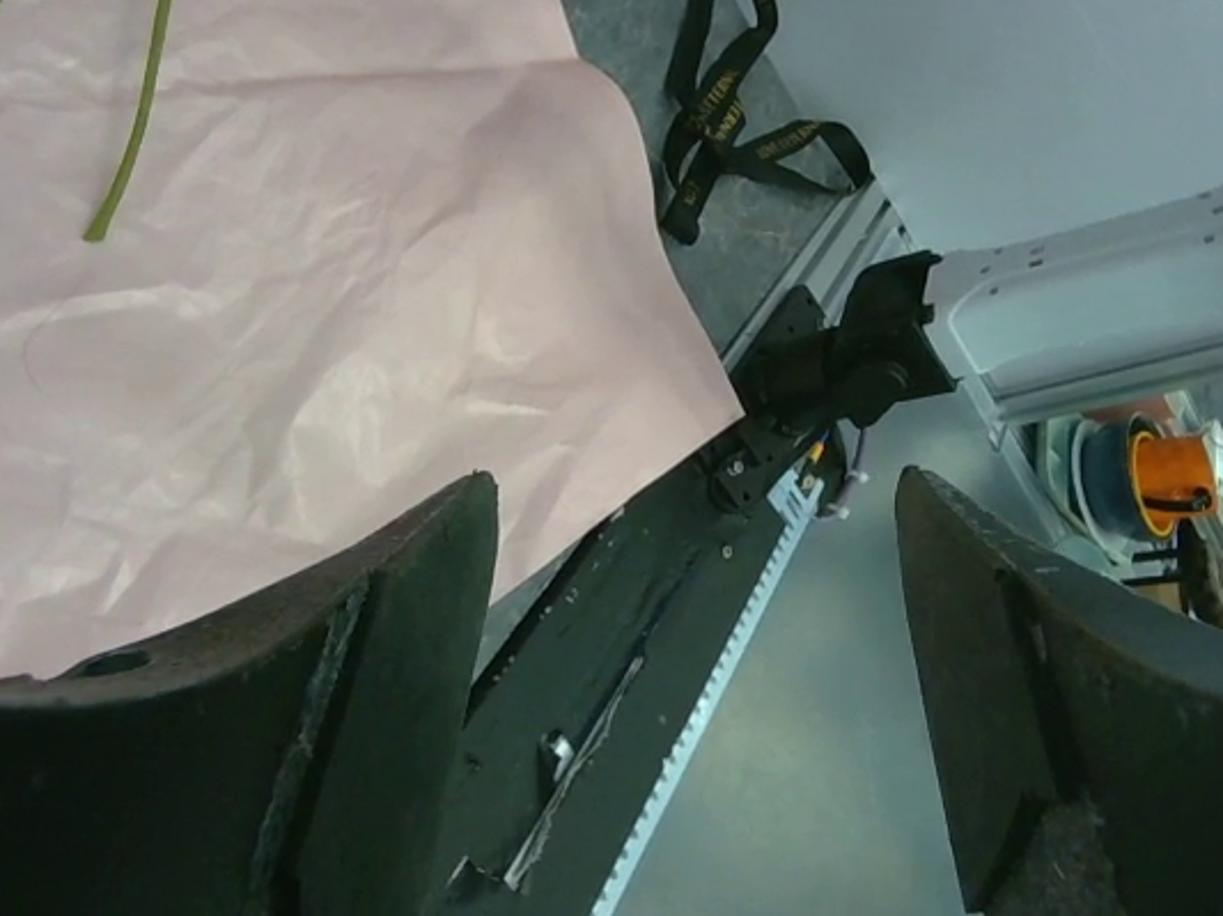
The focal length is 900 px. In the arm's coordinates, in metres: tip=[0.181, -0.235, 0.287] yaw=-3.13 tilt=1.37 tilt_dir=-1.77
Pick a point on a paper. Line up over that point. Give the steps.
Paper: pixel (382, 278)
Spot straight below the gripper: (163, 627)
Error right in the picture: about 0.060 m
Error up in the picture: about 0.167 m
Picture right, in the arm's axes = (cos(yaw), sin(yaw)) = (cos(-3.13), sin(-3.13)) = (-1.000, -0.012)
Picture up, in the arm's axes = (-sin(yaw), cos(yaw)) = (0.012, -1.000)
Move = error right * picture right + error up * picture up = 0.060 * (-1.000, -0.012) + 0.167 * (0.012, -1.000) = (-0.058, -0.168) m
New position = tip + move = (0.181, -0.235) + (-0.058, -0.168) = (0.123, -0.403) m
Length of the move = sqrt((-0.058)^2 + (-0.168)^2) = 0.178 m
Lined up to begin with (within 0.02 m)? 0.178 >= 0.02, so no
